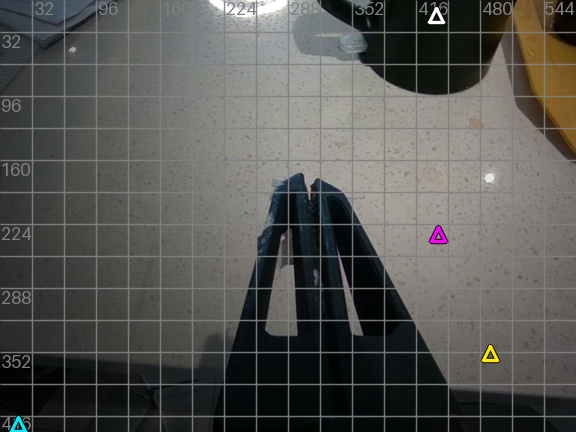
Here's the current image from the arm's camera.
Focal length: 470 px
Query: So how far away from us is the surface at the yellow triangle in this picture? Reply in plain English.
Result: Close to 33.2 cm.
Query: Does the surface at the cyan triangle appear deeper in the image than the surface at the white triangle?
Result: yes
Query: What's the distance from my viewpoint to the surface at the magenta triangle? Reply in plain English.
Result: 37.8 cm.
